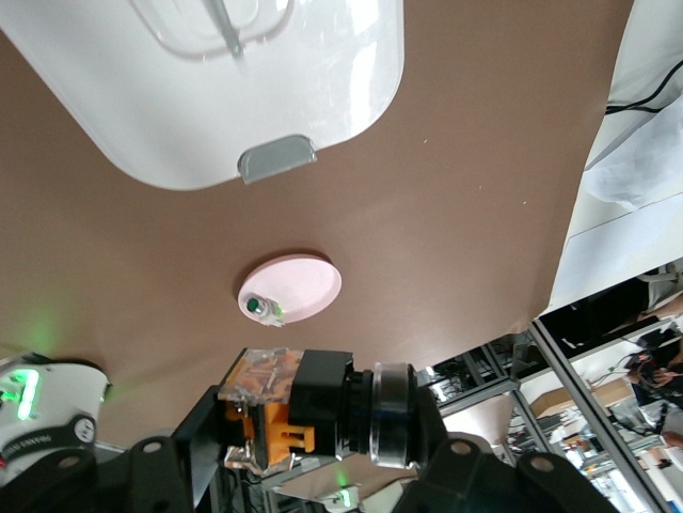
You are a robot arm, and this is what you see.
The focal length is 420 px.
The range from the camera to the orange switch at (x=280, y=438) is 13.4 cm.
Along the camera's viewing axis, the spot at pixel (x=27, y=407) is 61.5 cm out.
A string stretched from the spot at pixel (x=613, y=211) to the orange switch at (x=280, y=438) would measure 98.9 cm.
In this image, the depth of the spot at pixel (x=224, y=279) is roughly 66.6 cm.
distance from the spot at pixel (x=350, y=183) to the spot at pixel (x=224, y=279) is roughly 25.6 cm
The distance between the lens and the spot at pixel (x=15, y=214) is 47.1 cm.
